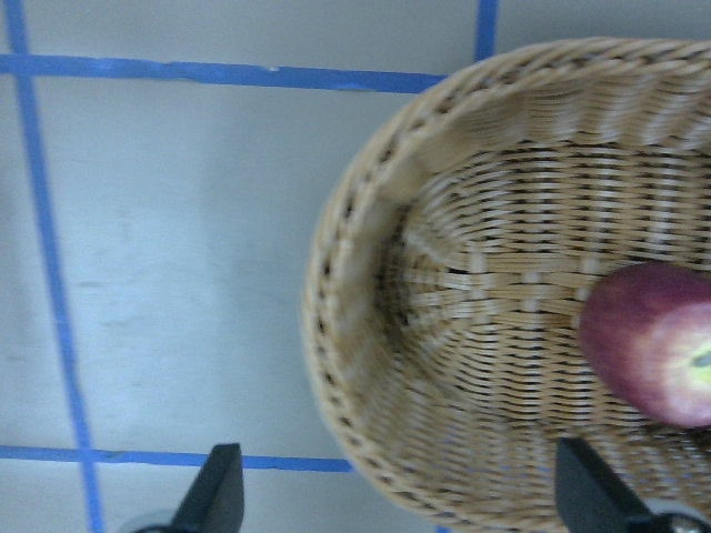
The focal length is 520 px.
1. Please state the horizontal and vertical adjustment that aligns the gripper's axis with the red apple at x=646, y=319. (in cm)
Shift 12.5 cm right and 2.3 cm up.
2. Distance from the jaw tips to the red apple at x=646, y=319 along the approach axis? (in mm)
88 mm or so.
